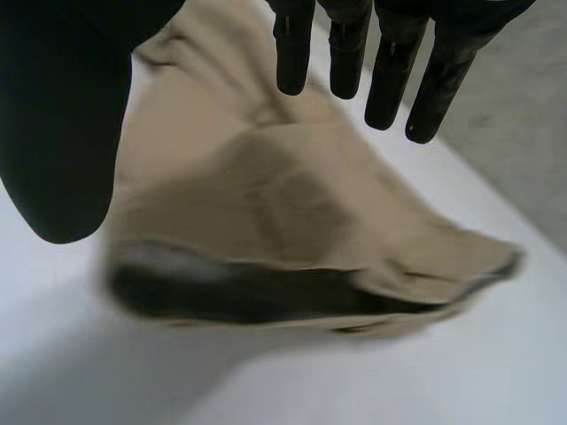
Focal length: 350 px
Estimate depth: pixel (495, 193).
63.9cm.

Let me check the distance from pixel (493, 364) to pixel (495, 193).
40.1cm.

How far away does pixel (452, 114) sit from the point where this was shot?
66.1cm.

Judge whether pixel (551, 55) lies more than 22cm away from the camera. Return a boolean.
True

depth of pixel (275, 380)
24.0cm.

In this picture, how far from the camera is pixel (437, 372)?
29.9cm.

